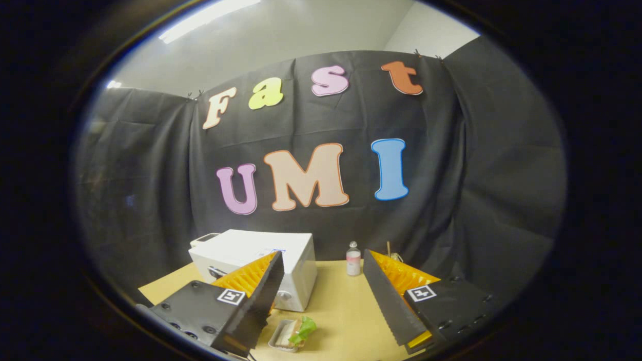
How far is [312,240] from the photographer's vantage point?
60.2 centimetres

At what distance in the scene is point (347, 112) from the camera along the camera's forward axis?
0.678 metres

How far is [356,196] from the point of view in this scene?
0.686m

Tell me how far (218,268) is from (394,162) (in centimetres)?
81.4

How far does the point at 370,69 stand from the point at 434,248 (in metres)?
1.123

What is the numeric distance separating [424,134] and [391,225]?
50.0 cm

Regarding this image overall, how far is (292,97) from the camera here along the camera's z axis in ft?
2.347

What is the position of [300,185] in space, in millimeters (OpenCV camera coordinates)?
(-88, 24, 720)

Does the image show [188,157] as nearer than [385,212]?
No

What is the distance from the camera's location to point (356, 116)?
0.670 metres

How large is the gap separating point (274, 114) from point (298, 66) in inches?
14.88

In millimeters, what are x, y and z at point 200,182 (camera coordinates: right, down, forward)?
(-772, 6, 847)

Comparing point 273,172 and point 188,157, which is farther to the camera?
point 188,157

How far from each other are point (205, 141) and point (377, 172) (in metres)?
1.023

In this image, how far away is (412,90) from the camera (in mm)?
609

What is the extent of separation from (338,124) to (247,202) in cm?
61.6

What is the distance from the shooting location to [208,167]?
2.721 feet

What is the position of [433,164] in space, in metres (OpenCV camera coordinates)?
(0.507, -0.085, 0.616)

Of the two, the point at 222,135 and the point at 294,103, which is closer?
the point at 294,103

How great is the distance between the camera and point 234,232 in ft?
2.064

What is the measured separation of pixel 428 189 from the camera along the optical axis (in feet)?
2.055
